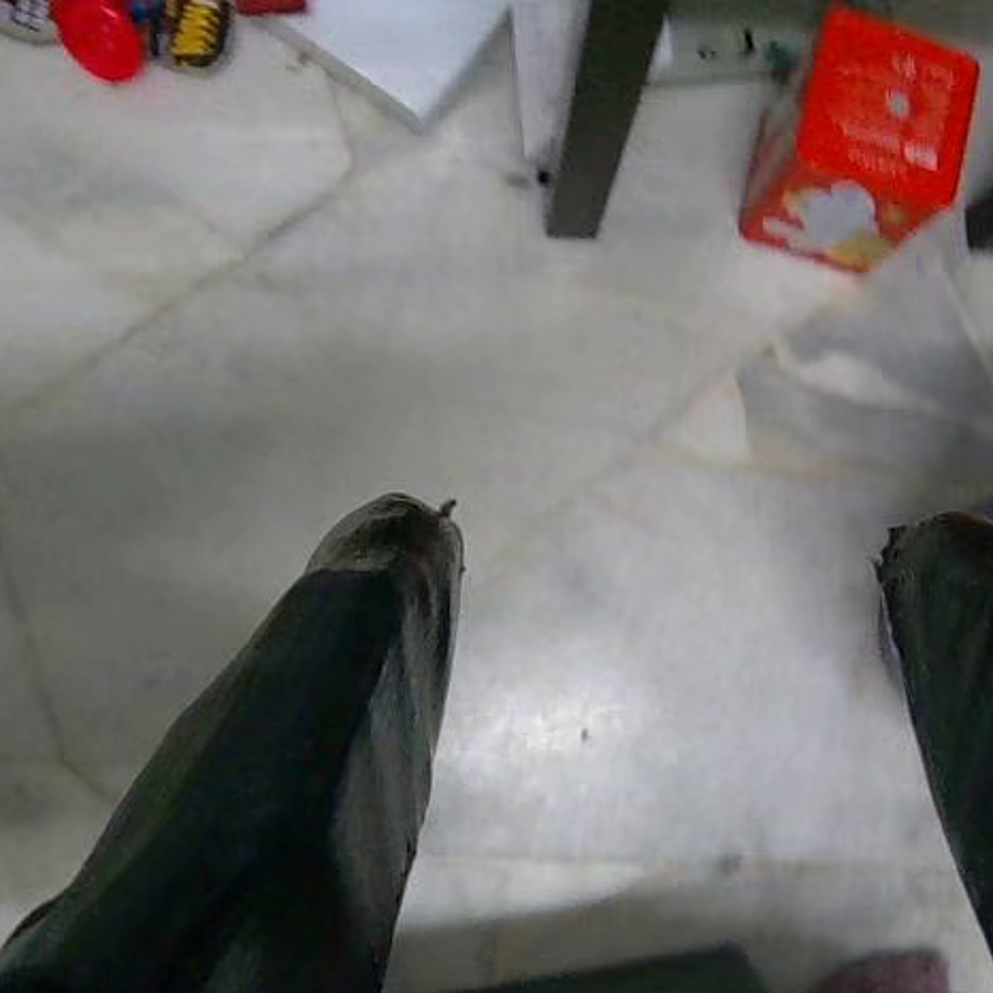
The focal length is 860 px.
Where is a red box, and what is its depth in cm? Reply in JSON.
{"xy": [859, 135], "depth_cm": 55.5}
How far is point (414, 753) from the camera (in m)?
0.078
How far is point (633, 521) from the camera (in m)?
0.637
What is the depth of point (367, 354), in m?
0.614
